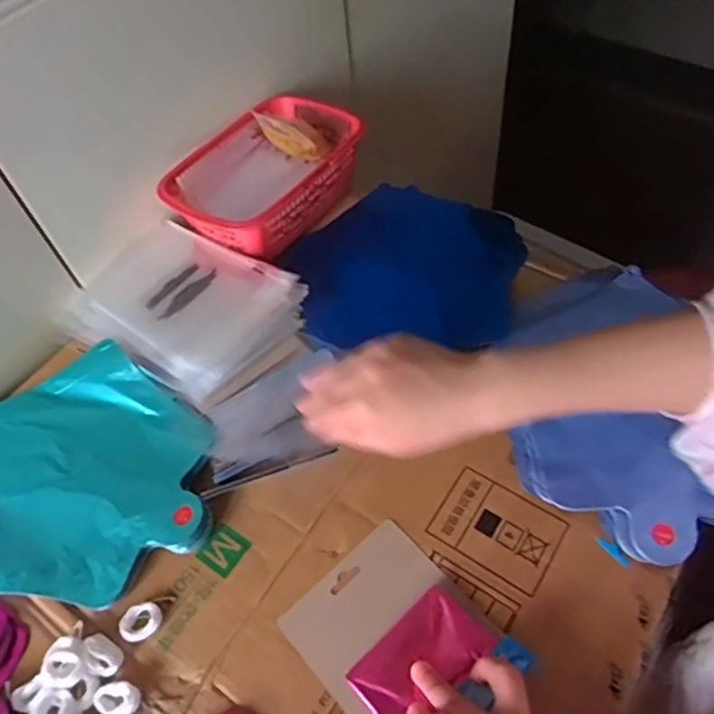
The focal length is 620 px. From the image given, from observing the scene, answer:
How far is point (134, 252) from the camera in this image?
687 mm

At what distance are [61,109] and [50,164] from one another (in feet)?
0.181

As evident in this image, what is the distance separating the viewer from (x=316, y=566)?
48.2 centimetres

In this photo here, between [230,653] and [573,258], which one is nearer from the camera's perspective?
[230,653]

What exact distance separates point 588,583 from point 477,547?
84 mm

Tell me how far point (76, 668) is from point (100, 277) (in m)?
0.383

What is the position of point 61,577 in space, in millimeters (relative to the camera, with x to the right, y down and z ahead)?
(-231, 172, 488)

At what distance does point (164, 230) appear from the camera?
70.5 cm

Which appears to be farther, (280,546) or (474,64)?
(474,64)

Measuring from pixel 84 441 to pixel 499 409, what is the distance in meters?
0.372

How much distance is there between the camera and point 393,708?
0.421 metres

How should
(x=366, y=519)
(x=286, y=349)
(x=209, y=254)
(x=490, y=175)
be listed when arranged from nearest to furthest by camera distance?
(x=366, y=519), (x=286, y=349), (x=209, y=254), (x=490, y=175)

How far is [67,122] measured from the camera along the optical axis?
2.045 ft

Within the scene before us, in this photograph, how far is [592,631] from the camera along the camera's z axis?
44.7cm

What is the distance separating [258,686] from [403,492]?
0.579 feet

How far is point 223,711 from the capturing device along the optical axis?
430mm

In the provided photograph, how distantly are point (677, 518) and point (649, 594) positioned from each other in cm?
6.3

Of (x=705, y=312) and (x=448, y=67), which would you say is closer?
(x=705, y=312)

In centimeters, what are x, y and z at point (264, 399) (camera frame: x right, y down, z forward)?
(-8.2, 3.8, 54.9)

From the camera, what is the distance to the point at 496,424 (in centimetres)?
39.6

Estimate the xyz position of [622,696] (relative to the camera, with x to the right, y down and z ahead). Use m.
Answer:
(0.179, 0.229, 0.421)

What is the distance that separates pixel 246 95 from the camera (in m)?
0.737

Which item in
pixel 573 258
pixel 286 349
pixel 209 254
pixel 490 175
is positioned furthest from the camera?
pixel 490 175
